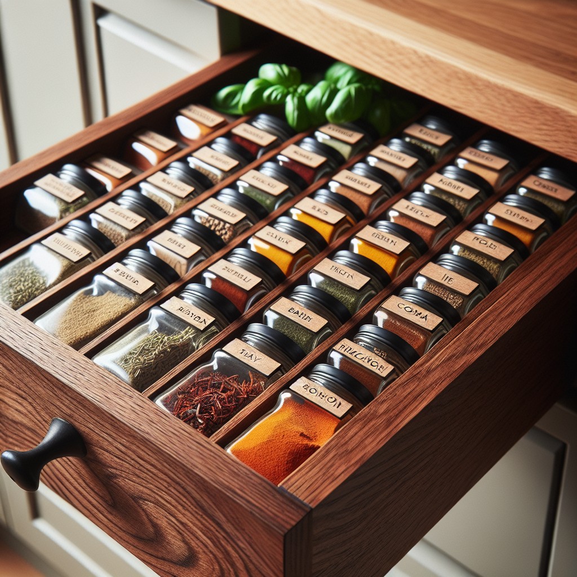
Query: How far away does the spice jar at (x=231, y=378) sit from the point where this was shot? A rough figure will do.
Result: In this image, the depth of the spice jar at (x=231, y=378) is roughly 0.77 m.
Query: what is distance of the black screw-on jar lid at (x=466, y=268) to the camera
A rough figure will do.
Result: From the viewpoint of this photo, the black screw-on jar lid at (x=466, y=268) is 0.84 m away.
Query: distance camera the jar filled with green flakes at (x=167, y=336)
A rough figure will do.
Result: From the lens, the jar filled with green flakes at (x=167, y=336) is about 0.81 m away.
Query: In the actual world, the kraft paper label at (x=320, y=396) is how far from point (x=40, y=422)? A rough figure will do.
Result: Straight-line distance, the kraft paper label at (x=320, y=396) to point (x=40, y=422): 0.17 m.
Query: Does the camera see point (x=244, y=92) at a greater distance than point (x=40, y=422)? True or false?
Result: true
